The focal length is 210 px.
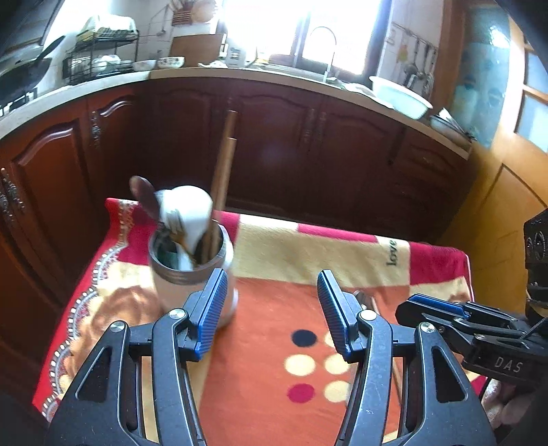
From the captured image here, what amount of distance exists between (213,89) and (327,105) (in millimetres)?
491

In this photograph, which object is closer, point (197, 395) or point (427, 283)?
point (197, 395)

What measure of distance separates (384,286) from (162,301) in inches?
13.91

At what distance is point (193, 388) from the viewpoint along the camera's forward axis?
0.181m

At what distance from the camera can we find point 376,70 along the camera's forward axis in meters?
1.027

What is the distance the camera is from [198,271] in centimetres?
17.5

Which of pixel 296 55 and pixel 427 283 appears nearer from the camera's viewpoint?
pixel 427 283

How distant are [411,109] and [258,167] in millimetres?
839

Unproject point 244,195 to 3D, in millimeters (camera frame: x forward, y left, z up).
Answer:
(1098, 141, 154)

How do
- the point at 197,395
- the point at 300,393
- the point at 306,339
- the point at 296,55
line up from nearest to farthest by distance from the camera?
1. the point at 197,395
2. the point at 300,393
3. the point at 306,339
4. the point at 296,55

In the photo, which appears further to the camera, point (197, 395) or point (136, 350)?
point (197, 395)

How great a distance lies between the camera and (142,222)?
1.074 feet

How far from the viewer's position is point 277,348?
0.244 meters

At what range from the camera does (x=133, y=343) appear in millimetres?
61

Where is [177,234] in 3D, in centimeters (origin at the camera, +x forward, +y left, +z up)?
(20.4, 9.7, -1.0)

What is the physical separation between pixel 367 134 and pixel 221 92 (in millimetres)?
666

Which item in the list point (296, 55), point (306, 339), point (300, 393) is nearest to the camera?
point (300, 393)

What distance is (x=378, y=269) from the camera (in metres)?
0.342

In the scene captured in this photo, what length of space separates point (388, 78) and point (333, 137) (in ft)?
2.711

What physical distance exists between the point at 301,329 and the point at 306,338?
15 mm

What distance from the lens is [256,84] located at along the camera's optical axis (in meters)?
0.730

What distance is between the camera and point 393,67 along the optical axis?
953 mm

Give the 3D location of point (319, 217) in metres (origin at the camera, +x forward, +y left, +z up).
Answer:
(1.130, -0.265, 0.041)
